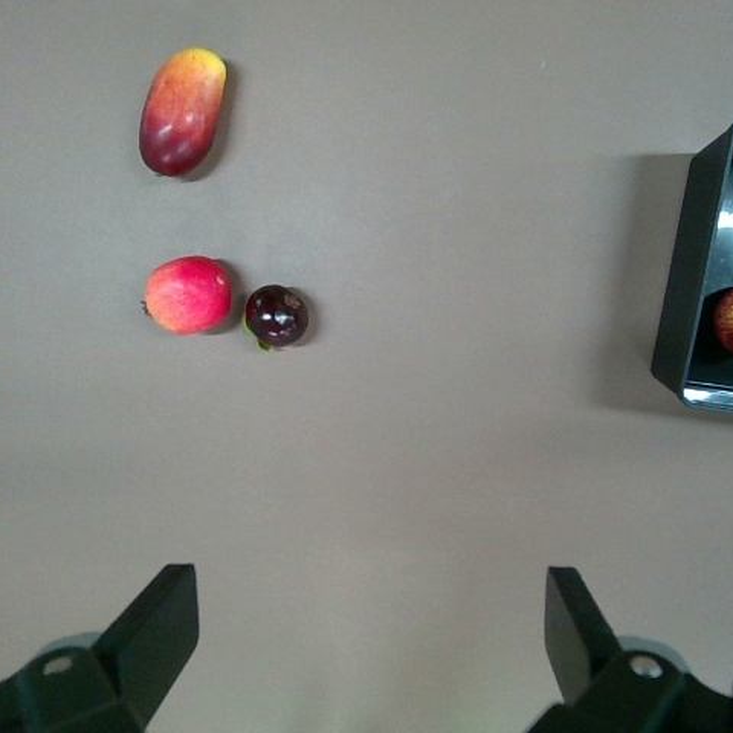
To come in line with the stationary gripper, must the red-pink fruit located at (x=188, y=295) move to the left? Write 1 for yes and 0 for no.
0

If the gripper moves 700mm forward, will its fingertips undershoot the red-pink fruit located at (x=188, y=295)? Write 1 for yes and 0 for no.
0

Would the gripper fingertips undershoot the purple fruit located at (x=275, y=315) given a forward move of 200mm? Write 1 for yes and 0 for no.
1

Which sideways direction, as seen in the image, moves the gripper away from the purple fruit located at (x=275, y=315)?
Right

